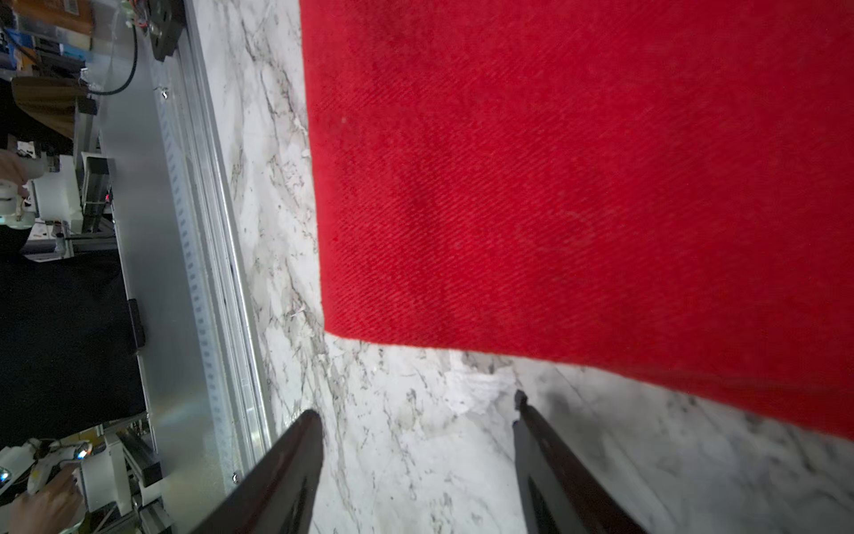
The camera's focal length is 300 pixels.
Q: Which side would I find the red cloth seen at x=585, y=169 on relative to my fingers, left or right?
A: Right
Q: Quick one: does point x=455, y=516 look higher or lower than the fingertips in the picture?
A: Lower
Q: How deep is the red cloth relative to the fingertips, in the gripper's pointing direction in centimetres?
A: 1.5 cm
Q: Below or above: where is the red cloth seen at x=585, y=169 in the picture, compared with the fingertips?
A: Above
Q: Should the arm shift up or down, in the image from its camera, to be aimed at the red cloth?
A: Up
